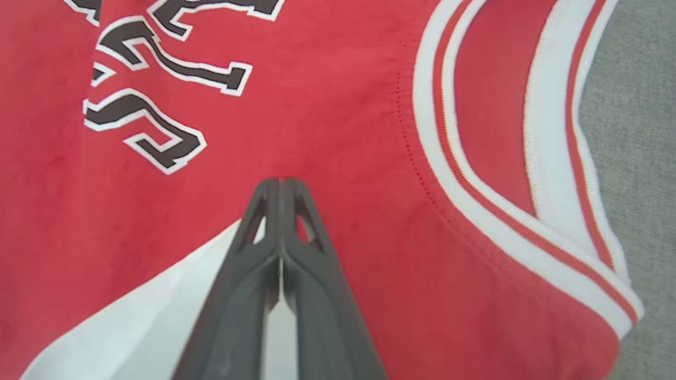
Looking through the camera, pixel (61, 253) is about 12.5 centimeters away.
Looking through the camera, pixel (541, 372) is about 12.4 centimeters away.
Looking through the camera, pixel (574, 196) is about 14.7 centimeters away.
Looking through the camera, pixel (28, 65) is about 14.9 centimeters away.
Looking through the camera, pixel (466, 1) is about 16.2 centimeters away.
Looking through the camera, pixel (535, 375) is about 12.4 centimeters away.
